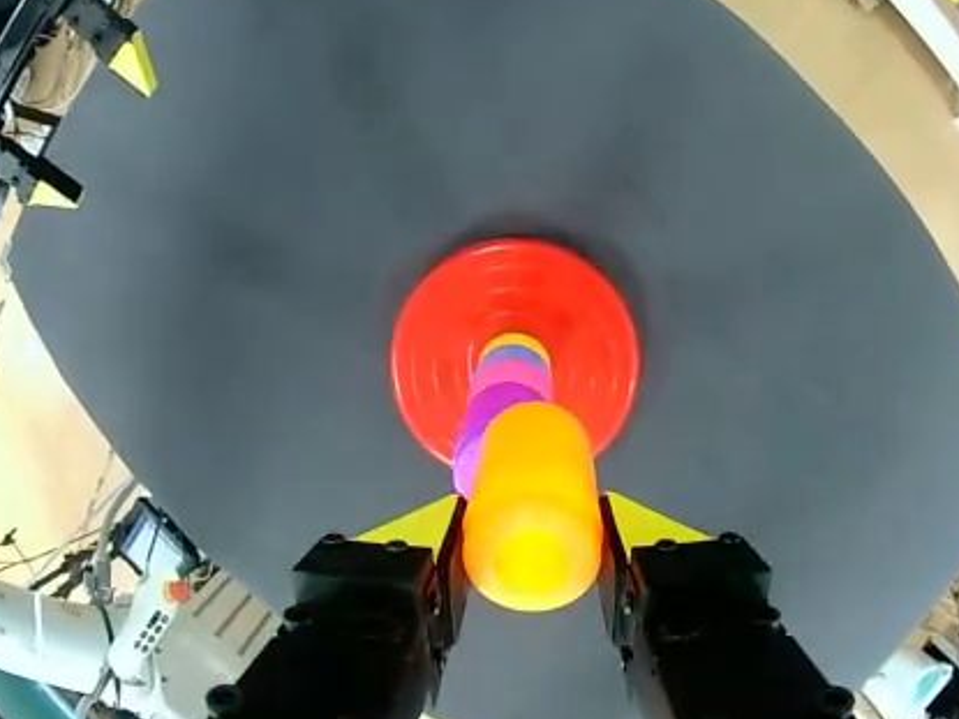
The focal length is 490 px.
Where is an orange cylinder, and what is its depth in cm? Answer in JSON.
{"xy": [534, 530], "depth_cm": 8.4}
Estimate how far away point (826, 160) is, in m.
0.34
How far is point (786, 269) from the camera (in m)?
0.35
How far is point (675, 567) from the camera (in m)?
0.08
